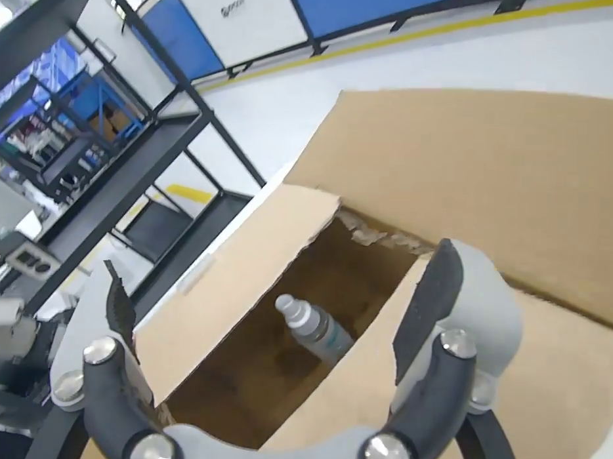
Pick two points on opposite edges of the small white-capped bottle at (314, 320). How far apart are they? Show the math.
Real size: about 3.4 cm
Endpoints: (298, 341), (324, 310)
Size in pixels = sqrt((324 - 298)^2 + (341 - 310)^2) = 40 px
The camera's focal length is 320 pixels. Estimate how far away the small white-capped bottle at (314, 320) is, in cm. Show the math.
Depth = focal length * real size / size in pixels = 320 * 3.4 / 40 = 27.2 cm
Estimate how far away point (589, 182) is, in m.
0.166
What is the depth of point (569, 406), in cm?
13.1
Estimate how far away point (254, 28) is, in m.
2.851
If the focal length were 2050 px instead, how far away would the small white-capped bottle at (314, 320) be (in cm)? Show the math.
Depth = focal length * real size / size in pixels = 2050 * 3.4 / 40 = 174.2 cm
